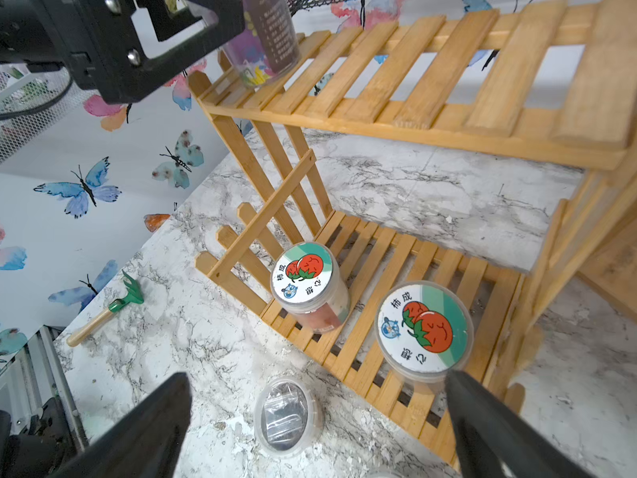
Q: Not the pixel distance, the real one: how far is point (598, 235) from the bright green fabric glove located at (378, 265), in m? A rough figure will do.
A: I can't tell, because I don't see any bright green fabric glove.
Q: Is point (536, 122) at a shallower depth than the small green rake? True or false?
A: true
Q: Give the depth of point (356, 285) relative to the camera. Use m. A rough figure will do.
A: 0.39 meters
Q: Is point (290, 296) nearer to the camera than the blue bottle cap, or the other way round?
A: There isn't a blue bottle cap in this view.
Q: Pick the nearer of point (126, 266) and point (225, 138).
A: point (225, 138)
